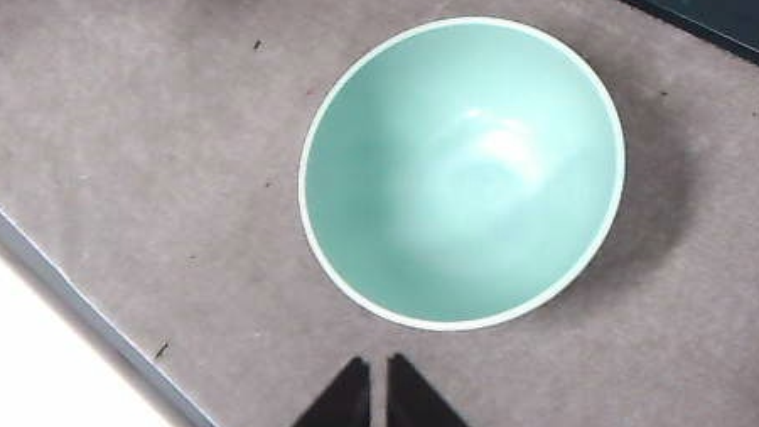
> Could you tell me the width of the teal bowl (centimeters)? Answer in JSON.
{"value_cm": 12.2}
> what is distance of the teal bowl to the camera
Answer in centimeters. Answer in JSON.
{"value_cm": 33.2}
